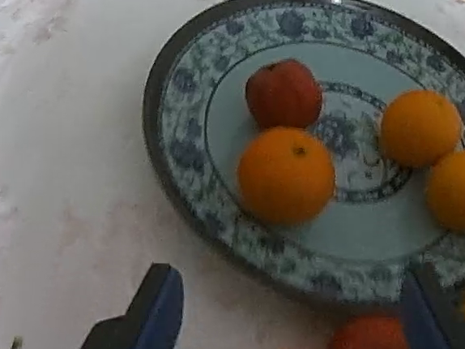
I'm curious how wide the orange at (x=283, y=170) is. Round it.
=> The orange at (x=283, y=170) is roughly 3 centimeters across.
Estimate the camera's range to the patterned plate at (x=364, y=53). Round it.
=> The patterned plate at (x=364, y=53) has a depth from the camera of 26 centimeters.
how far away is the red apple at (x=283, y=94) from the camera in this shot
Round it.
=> The red apple at (x=283, y=94) appears at a camera distance of 20 centimeters.
